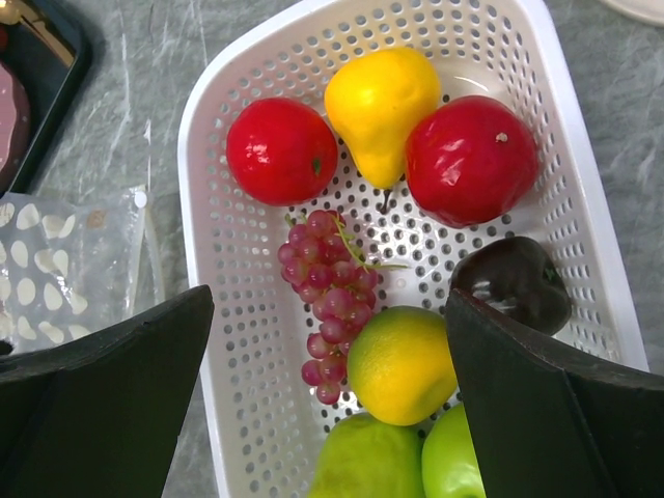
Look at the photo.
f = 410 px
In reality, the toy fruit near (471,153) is 0.071 m wide.
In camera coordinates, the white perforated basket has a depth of 0.249 m.
